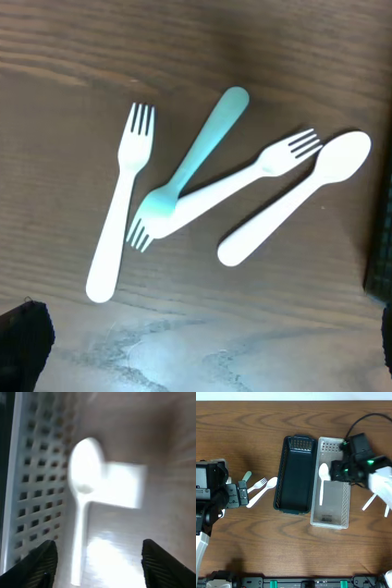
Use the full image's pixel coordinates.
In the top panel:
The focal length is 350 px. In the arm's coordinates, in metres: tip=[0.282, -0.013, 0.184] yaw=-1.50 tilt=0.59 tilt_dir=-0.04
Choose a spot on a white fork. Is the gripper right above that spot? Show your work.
White fork: at (121, 207)
Where the gripper would land: (193, 267)
Offset right in the picture ≈ -0.060 m
Offset up in the picture ≈ 0.048 m
Picture right, in the arm's axes = (cos(yaw), sin(yaw)) = (cos(-1.50), sin(-1.50)) = (0.071, -0.997)
Picture up, in the arm's axes = (-sin(yaw), cos(yaw)) = (0.997, 0.071)
Move = offset right × picture right + offset up × picture up = -0.060 × (0.071, -0.997) + 0.048 × (0.997, 0.071) = (0.044, 0.063) m
Target = tip + move = (0.282, -0.013) + (0.044, 0.063) = (0.326, 0.050) m
Length of the move = √(0.044² + 0.063²) = 0.077 m
Lined up (within 0.02 m)? 0.077 ≥ 0.02, so no
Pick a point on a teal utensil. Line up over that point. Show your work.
Teal utensil: at (208, 136)
Where the gripper would land: (193, 267)
Offset right in the picture ≈ 0.011 m
Offset up in the picture ≈ 0.110 m
Picture right, in the arm's axes = (cos(yaw), sin(yaw)) = (cos(-1.50), sin(-1.50)) = (0.071, -0.997)
Picture up, in the arm's axes = (-sin(yaw), cos(yaw)) = (0.997, 0.071)
Move = offset right × picture right + offset up × picture up = 0.011 × (0.071, -0.997) + 0.110 × (0.997, 0.071) = (0.110, -0.003) m
Target = tip + move = (0.282, -0.013) + (0.110, -0.003) = (0.392, -0.016) m
Length of the move = √(0.110² + (-0.003)²) = 0.110 m
Lined up already (within 0.02 m)? 0.110 ≥ 0.02, so no
